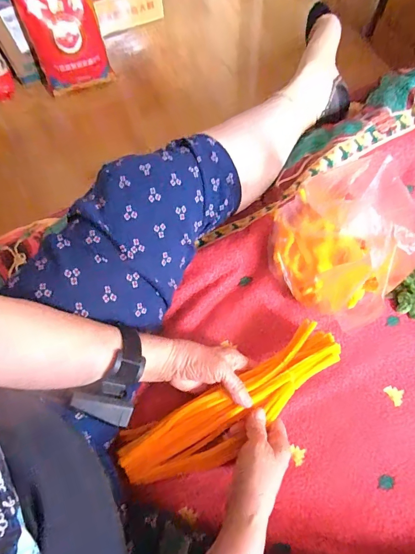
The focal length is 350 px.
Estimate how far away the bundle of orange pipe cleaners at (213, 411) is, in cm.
43.3
